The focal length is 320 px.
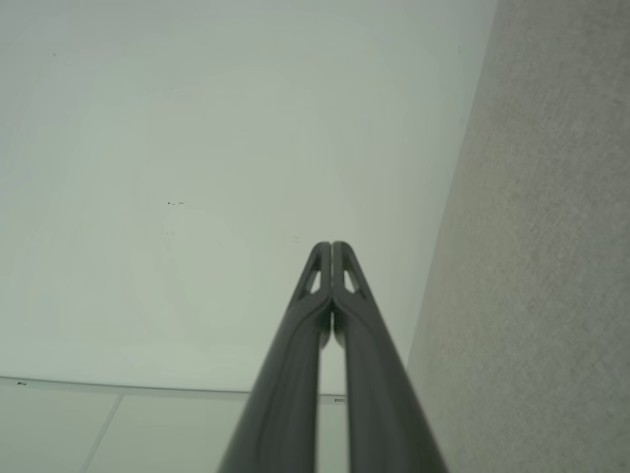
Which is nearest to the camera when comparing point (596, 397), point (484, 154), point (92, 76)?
point (596, 397)

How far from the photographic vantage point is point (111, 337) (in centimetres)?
94.3

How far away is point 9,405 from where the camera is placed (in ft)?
2.81

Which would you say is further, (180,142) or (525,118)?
(180,142)

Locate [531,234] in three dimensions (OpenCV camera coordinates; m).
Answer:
(0.148, -0.001, 0.209)

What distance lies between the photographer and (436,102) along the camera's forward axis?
20.34 inches

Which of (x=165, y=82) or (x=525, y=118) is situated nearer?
(x=525, y=118)

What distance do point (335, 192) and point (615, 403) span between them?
52.5 cm

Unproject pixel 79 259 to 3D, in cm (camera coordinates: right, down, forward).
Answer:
(-56.0, 5.5, 77.2)

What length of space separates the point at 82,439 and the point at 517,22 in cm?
114.8

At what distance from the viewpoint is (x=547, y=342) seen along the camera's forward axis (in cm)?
19.4

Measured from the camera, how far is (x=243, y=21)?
1.554ft

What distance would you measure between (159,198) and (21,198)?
12.01 inches

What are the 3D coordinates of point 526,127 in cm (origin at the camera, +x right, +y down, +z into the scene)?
(15.0, -7.7, 21.6)

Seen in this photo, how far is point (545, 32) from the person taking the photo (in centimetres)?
19.4

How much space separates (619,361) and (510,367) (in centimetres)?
9.8

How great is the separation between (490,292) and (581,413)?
0.365 feet

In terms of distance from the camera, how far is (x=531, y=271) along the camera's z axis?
209 millimetres

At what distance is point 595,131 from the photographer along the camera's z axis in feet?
0.51

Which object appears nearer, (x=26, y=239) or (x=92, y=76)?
(x=92, y=76)

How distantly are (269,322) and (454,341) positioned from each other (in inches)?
23.41

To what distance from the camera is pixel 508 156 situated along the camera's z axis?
24.0 centimetres

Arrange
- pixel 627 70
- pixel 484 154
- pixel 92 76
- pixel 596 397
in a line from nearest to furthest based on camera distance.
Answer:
pixel 627 70 → pixel 596 397 → pixel 484 154 → pixel 92 76
